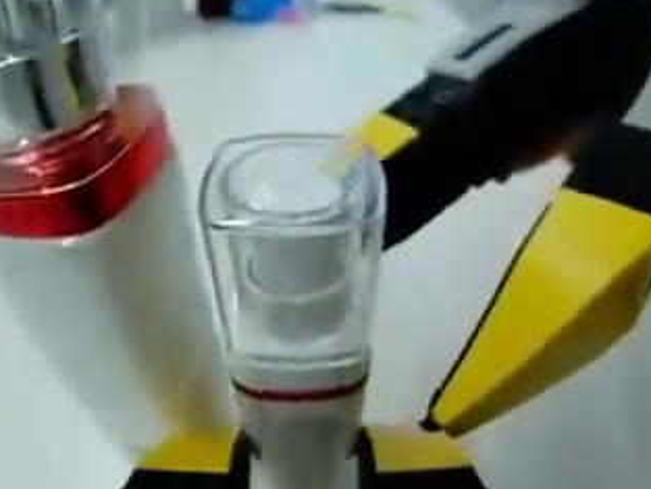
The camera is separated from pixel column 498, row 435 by 15.7 cm.
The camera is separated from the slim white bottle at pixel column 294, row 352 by 7.3 cm.
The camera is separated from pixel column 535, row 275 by 6.8 cm.
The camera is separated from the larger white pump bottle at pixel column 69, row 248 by 6.1 cm.
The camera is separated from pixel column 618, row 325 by 6.8 cm.
